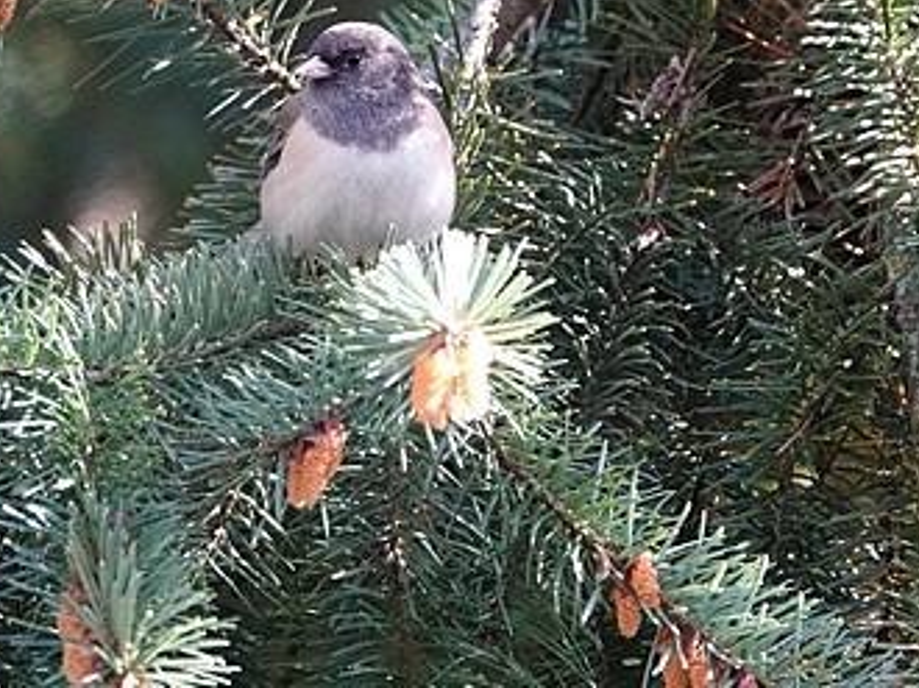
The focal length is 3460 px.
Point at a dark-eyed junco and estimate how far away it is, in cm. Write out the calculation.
Location: (357, 151)
Edges: (349, 254), (371, 26)
Size in pixels = √((371 - 349)² + (254 - 26)²) = 229 px
Physical size ≈ 8.9 cm
Distance from the camera = focal length × physical size / size in pixels = 3460 × 8.9 / 229 = 134.5 cm
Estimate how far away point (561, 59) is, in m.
1.358
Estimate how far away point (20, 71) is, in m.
1.678
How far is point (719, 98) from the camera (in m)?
1.320
